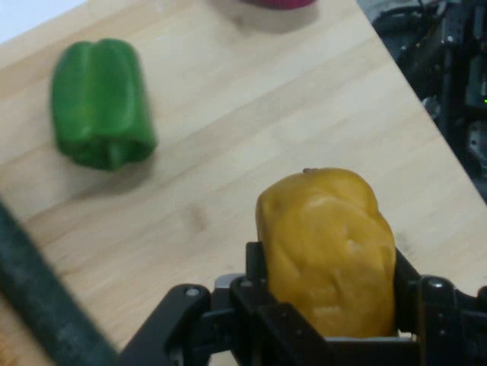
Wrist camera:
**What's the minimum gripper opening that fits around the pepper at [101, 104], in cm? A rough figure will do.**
6 centimetres.

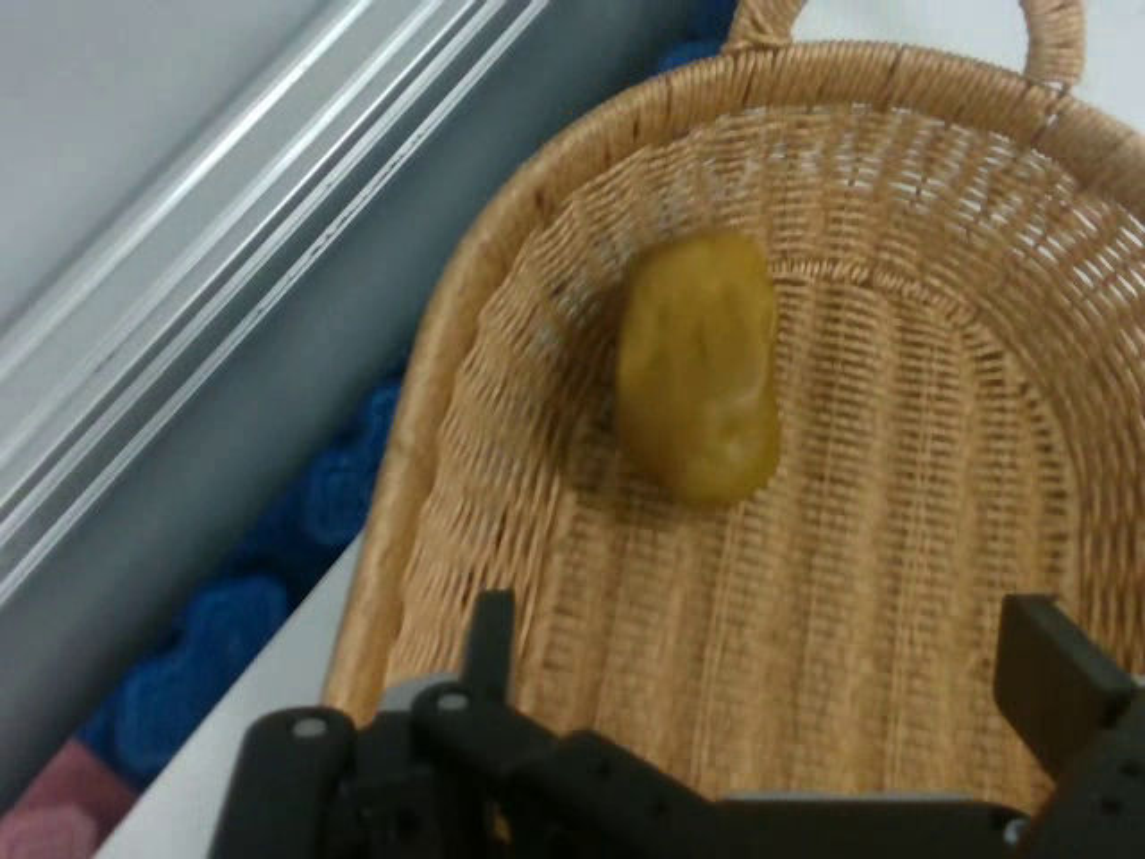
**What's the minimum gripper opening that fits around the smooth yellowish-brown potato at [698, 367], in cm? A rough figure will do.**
5 centimetres.

